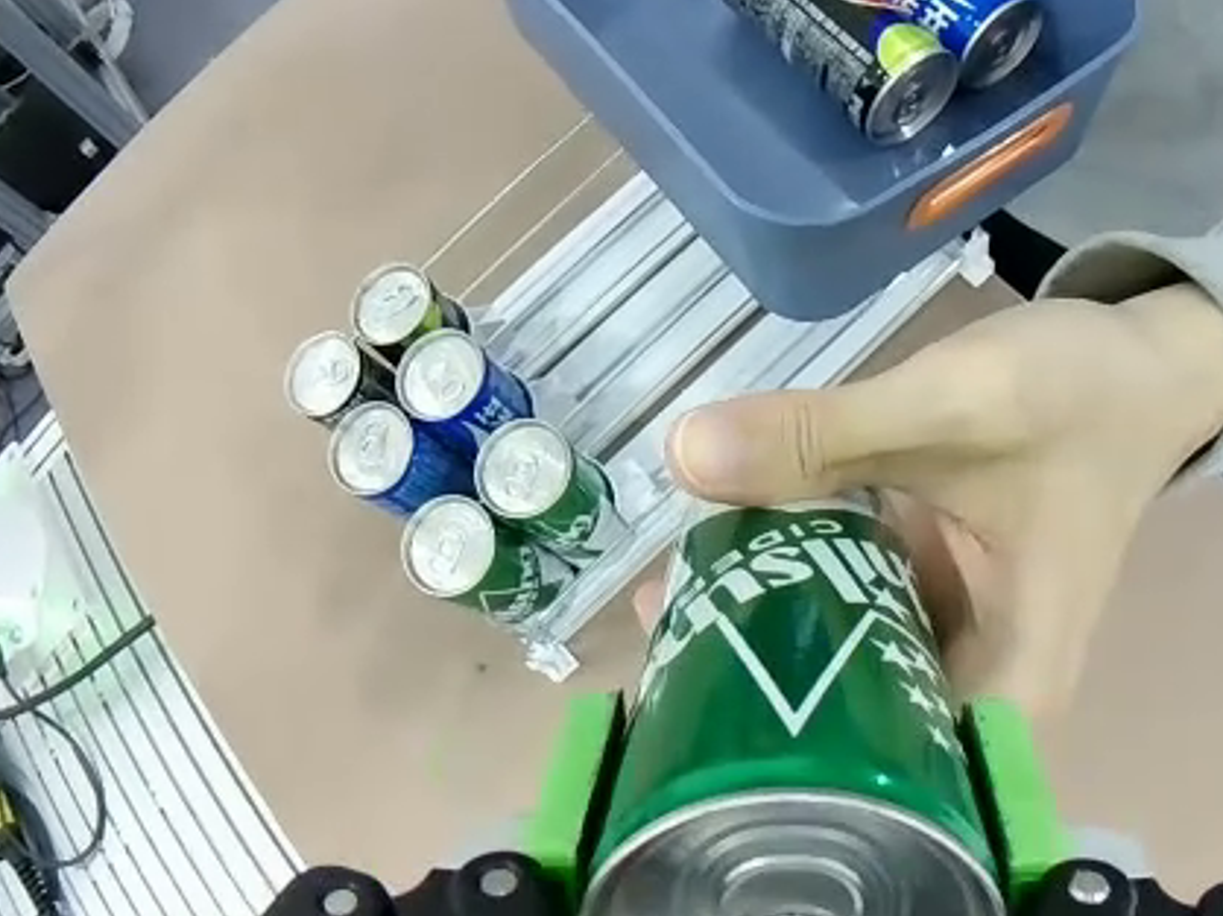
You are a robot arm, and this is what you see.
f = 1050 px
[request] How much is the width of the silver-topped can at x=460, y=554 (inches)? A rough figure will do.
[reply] 2 inches
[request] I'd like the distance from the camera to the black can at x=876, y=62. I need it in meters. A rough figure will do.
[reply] 0.41 meters
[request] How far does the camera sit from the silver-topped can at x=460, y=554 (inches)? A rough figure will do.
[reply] 20 inches
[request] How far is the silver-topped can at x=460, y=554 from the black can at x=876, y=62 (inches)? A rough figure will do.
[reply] 12 inches
